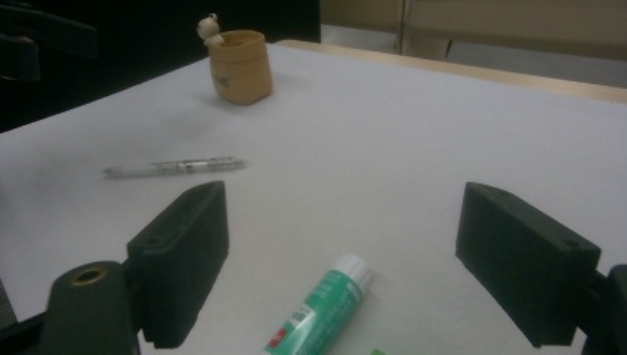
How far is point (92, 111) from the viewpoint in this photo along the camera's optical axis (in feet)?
1.505

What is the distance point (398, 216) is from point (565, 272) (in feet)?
0.595

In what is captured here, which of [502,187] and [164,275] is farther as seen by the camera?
[502,187]

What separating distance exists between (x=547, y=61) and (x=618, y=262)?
8.268ft

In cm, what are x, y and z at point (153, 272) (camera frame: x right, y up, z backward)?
(-3.1, -1.8, -6.1)

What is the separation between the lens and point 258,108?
416mm

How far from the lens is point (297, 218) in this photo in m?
0.254

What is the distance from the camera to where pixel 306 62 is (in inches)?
20.99

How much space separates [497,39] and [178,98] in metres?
1.526

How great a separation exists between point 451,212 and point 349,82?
270 millimetres

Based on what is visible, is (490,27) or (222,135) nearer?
(222,135)

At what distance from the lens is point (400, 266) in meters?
0.210

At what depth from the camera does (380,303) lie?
0.628ft

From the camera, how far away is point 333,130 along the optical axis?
13.94 inches

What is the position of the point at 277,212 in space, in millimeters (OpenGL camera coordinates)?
(-29, -28, -262)

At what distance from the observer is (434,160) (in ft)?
0.970

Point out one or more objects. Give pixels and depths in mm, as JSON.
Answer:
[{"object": "glue stick", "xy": [321, 306], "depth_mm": 165}]

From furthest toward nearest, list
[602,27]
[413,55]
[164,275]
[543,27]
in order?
[413,55], [543,27], [602,27], [164,275]
